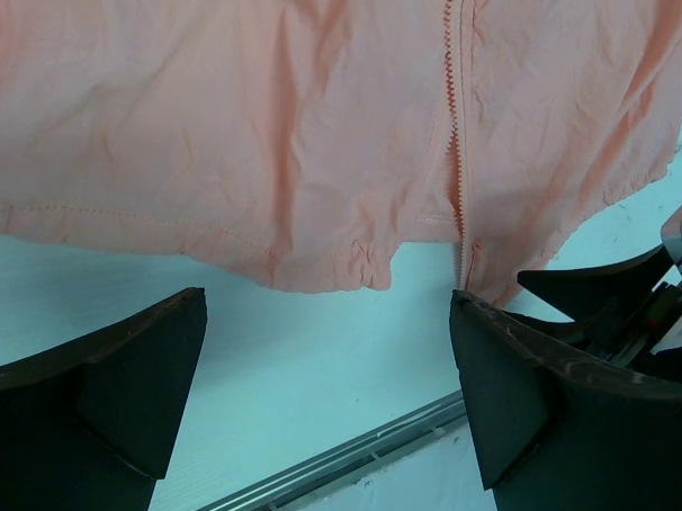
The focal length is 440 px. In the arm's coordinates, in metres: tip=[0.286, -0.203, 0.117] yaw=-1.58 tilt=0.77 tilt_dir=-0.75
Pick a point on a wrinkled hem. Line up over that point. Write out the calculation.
Wrinkled hem: pixel (215, 240)
Where the gripper would land: (229, 230)
Error right in the image ≈ -0.007 m
Error up in the image ≈ -0.005 m
Image right, in the arm's axes = (cos(yaw), sin(yaw)) = (cos(-1.58), sin(-1.58)) = (-0.009, -1.000)
Image up, in the arm's axes = (-sin(yaw), cos(yaw)) = (1.000, -0.009)
Move = error right · image right + error up · image up = -0.007 · (-0.009, -1.000) + (-0.005) · (1.000, -0.009) = (-0.005, 0.007) m
Target = tip + move = (0.286, -0.203) + (-0.005, 0.007) = (0.281, -0.196) m
Length of the move = √((-0.005)² + 0.007²) = 0.009 m
Lined up already (within 0.02 m)? 0.009 < 0.02, so yes
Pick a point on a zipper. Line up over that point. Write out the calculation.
Zipper: pixel (457, 144)
Where the gripper would land: (229, 230)
Error right in the image ≈ 0.153 m
Error up in the image ≈ 0.033 m
Image right, in the arm's axes = (cos(yaw), sin(yaw)) = (cos(-1.58), sin(-1.58)) = (-0.009, -1.000)
Image up, in the arm's axes = (-sin(yaw), cos(yaw)) = (1.000, -0.009)
Move = error right · image right + error up · image up = 0.153 · (-0.009, -1.000) + 0.033 · (1.000, -0.009) = (0.032, -0.153) m
Target = tip + move = (0.286, -0.203) + (0.032, -0.153) = (0.318, -0.356) m
Length of the move = √(0.032² + (-0.153)²) = 0.156 m
Lined up already (within 0.02 m)? 0.156 ≥ 0.02, so no
